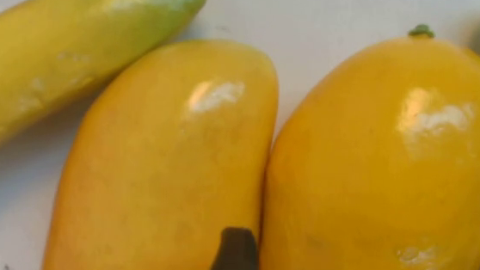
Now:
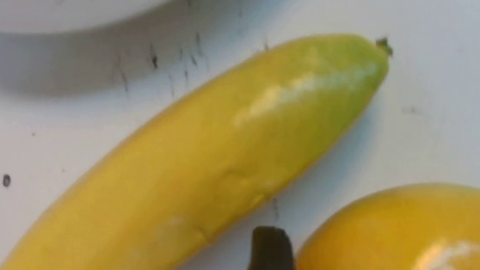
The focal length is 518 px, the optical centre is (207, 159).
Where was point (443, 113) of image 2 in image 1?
[247, 35]
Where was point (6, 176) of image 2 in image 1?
out of view
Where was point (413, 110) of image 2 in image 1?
[226, 30]
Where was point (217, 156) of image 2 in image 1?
[57, 40]
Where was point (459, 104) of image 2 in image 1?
[259, 30]
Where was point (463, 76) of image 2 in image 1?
[264, 8]
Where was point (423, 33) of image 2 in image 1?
out of view
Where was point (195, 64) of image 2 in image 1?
out of view
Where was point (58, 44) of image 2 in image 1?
out of view
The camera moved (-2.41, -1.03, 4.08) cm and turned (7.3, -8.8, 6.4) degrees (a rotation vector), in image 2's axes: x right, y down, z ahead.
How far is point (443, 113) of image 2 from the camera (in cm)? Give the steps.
In image 1: (247, 35)
Lens distortion: small
Corrected for the turn = (247, 35) rotated by (-7.3, 8.8, -6.4) degrees = (316, 93)
Shift in x = 316 - 443 = -127 px
Pixels from centre = 316 - 207 = 109 px
Depth = (focal length * move right - pixels from centre * move ahead) / shift = (518 * (-2.41) - 109 * 4.08) / (-127) = (-1248.38 - 444.72) / (-127) = -1693.1 / (-127) = 13.3 cm
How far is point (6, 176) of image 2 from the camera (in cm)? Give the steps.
In image 1: out of view, so can't triangulate
Estimated depth ~ 16.9 cm
